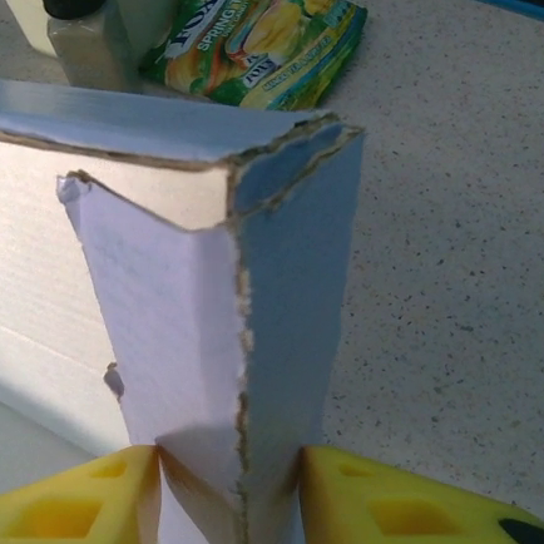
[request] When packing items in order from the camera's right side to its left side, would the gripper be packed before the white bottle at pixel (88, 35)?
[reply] Yes.
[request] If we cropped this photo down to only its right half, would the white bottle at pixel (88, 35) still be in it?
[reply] No.
